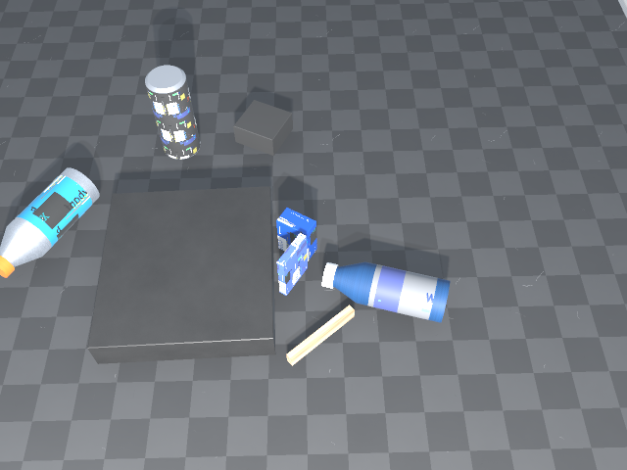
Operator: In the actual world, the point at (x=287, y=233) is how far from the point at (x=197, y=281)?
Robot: 125 mm
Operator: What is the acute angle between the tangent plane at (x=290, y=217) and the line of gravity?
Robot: 90°
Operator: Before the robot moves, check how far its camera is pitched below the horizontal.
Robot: 55°
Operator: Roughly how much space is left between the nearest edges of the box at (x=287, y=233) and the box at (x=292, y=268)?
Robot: 6 mm
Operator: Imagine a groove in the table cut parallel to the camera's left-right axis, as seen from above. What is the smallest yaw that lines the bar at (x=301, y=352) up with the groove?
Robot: 41°
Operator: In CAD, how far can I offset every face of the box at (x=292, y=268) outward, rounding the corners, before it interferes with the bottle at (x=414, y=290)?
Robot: 28 mm
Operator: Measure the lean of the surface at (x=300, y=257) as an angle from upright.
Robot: 0°
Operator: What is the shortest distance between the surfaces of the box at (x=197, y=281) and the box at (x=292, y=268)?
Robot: 7 mm
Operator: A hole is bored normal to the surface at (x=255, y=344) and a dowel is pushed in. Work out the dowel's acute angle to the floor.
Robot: 1°
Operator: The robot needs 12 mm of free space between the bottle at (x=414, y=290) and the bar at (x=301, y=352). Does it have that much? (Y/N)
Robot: N
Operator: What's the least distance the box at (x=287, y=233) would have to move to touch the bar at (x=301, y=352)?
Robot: 87 mm
